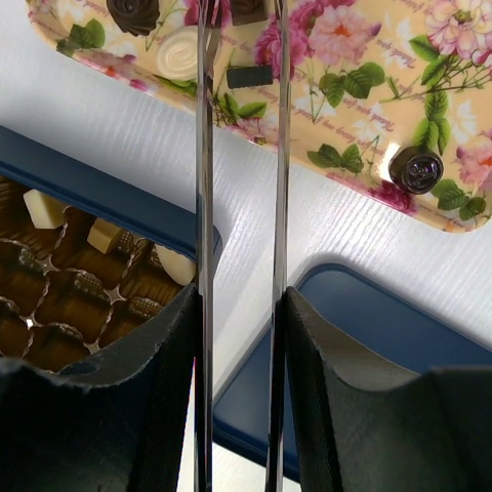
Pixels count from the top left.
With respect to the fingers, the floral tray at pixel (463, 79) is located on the right.
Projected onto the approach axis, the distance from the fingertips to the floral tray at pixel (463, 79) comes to 13.5 centimetres.
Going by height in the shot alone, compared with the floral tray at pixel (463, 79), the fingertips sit lower.
